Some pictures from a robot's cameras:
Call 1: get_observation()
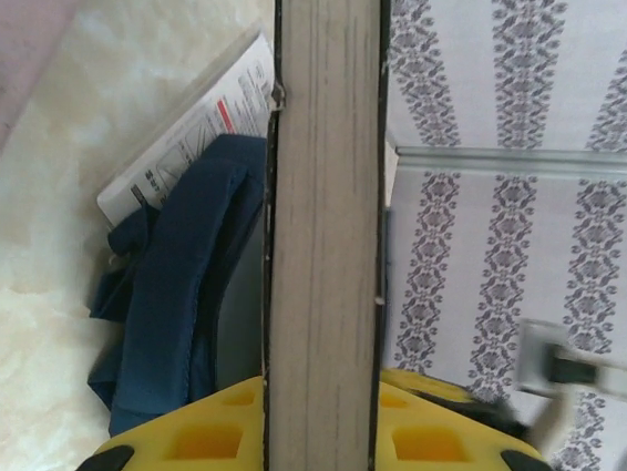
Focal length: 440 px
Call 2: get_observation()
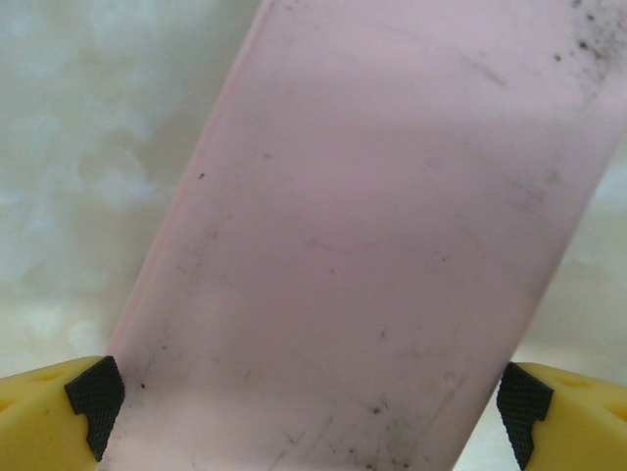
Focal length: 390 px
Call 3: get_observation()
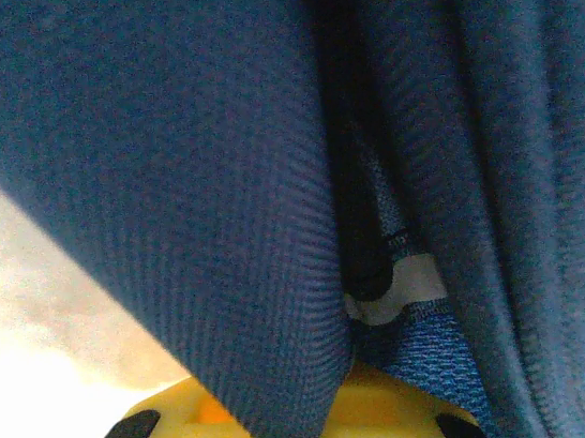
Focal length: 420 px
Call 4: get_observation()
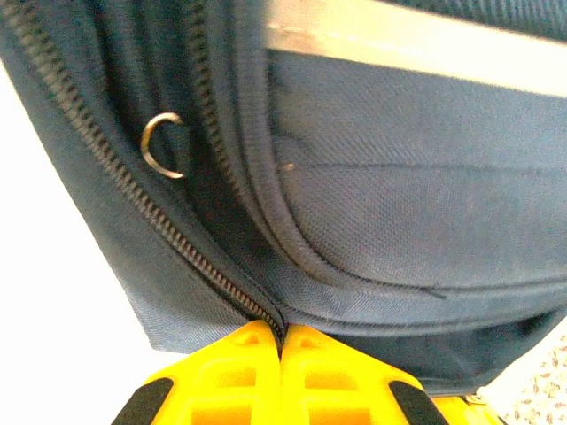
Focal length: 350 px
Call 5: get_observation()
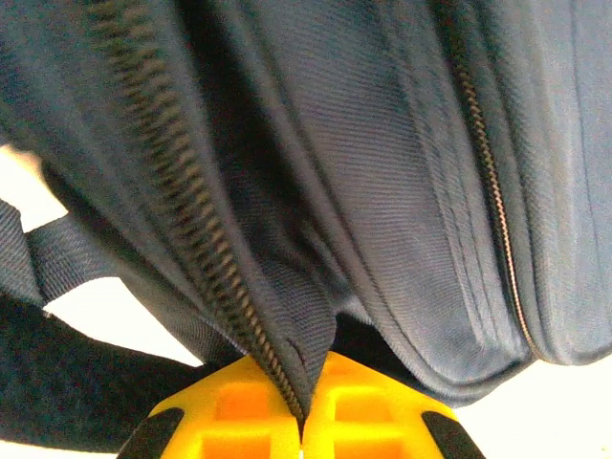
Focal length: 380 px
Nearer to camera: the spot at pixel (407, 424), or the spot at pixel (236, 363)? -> the spot at pixel (407, 424)
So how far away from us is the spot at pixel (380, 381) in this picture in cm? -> 7.3cm
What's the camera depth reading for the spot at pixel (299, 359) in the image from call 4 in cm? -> 7.0cm
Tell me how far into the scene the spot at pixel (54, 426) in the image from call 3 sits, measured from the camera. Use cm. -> 8.5cm
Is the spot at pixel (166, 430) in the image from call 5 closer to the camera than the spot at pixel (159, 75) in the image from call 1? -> yes
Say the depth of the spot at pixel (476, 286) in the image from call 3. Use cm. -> 6.5cm
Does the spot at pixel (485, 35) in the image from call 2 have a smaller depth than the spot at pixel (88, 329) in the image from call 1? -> yes
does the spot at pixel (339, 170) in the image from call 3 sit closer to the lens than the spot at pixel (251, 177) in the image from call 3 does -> no
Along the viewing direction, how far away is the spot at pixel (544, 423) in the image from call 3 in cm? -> 7.5cm
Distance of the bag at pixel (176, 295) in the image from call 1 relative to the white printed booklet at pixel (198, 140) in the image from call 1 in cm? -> 13.1cm
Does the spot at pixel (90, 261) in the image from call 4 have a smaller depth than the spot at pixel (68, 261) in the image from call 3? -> no
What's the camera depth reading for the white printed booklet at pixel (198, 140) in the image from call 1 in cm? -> 31.5cm
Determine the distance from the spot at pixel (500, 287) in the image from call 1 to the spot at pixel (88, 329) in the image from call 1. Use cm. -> 68.6cm
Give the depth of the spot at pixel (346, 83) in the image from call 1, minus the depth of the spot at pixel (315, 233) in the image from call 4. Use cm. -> -2.9cm
